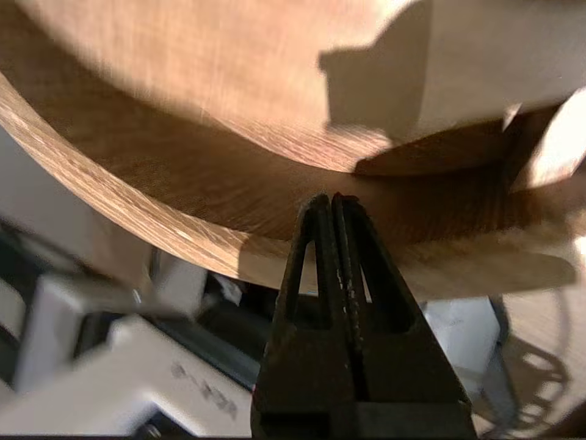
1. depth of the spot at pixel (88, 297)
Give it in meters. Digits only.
0.345
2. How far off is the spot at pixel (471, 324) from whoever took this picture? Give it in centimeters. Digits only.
51.2
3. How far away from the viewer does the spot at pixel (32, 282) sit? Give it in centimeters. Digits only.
35.8
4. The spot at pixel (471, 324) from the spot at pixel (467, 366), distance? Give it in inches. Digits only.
2.5
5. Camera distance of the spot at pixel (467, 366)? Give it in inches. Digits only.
20.8
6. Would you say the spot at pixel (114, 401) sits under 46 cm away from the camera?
yes
